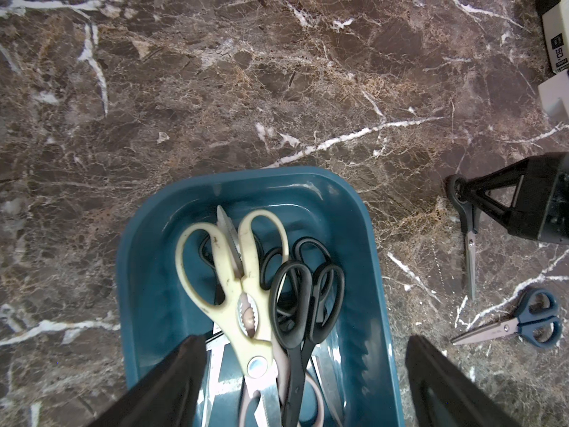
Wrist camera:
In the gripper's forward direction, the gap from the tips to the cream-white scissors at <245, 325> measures 7 centimeters.
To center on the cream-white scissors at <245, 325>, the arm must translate left.
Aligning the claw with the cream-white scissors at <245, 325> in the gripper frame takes 5 centimeters left and 7 centimeters down.
